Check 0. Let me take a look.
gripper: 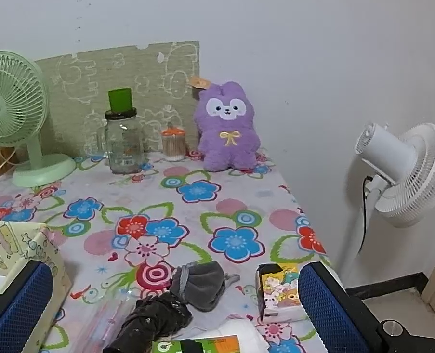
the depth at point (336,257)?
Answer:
Approx. 39.2 inches.
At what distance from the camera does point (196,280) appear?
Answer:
Approx. 12.1 inches.
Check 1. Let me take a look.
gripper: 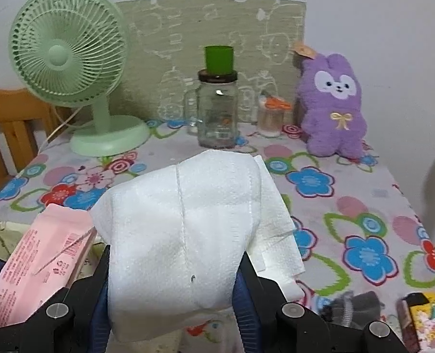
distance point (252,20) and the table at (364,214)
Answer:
Approx. 17.1 inches.
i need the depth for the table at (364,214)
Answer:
Approx. 15.8 inches.
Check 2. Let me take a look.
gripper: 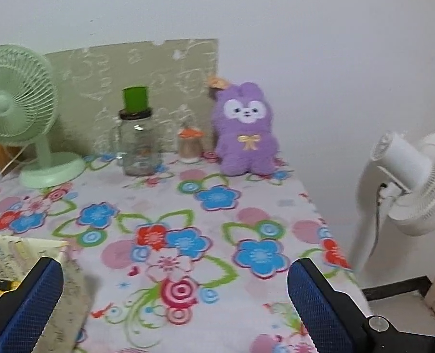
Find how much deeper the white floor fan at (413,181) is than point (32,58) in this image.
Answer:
Approx. 7.9 inches.
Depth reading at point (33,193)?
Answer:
Approx. 21.6 inches.
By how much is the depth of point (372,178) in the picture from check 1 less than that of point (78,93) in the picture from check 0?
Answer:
8.2 inches.
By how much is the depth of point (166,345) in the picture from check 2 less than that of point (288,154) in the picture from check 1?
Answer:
10.9 inches.
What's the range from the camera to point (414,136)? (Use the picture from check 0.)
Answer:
Approx. 26.5 inches.
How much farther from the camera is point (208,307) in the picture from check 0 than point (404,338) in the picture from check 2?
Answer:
9.3 inches.
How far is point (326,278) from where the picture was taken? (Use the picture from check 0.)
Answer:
Approx. 4.0 inches.
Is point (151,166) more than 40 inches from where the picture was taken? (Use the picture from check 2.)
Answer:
No.
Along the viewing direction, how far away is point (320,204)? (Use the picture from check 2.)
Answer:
Approx. 34.1 inches.
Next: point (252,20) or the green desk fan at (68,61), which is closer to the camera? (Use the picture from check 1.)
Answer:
The green desk fan at (68,61).
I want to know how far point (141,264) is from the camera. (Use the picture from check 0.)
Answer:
Approx. 14.8 inches.
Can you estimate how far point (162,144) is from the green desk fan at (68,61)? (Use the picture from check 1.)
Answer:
Approx. 9.7 inches.
